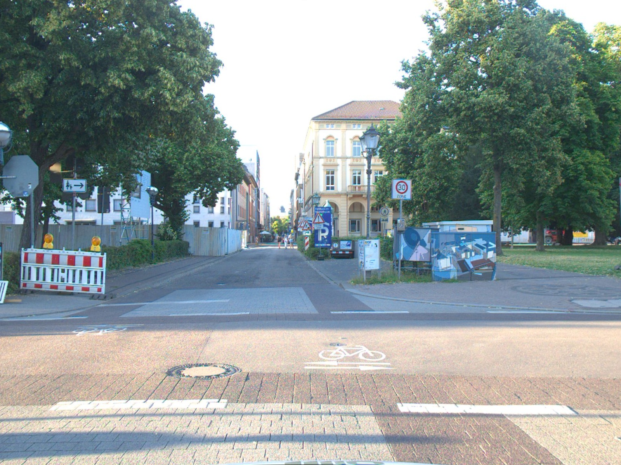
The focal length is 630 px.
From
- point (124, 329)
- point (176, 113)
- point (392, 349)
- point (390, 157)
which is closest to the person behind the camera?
point (392, 349)

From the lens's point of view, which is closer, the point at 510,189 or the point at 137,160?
the point at 137,160

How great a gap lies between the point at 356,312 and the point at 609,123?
3562 centimetres

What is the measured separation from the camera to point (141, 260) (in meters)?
29.7

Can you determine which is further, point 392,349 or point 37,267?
point 37,267

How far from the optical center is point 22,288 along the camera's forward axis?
1549cm

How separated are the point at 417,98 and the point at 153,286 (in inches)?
688

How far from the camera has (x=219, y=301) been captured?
13.5 metres

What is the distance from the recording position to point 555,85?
29.3 m

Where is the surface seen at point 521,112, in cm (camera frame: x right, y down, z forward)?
(979, -530, 2913)

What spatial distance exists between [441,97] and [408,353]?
84.3 ft

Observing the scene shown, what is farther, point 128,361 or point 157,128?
point 157,128

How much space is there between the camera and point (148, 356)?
7.14m

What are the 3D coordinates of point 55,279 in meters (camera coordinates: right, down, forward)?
(-6.36, 1.13, 15.55)

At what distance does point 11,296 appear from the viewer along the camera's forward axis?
1487cm

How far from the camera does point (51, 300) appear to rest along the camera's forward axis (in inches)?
556

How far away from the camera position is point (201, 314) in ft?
37.0

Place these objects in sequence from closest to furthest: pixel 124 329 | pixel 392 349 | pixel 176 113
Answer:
pixel 392 349 → pixel 124 329 → pixel 176 113

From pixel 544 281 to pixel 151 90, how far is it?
1144 centimetres

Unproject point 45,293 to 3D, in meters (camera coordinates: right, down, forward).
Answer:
(-6.63, 1.45, 15.61)

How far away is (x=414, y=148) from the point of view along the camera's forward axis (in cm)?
5239

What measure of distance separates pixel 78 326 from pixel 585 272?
616 inches

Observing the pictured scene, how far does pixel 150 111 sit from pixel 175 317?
9.48m
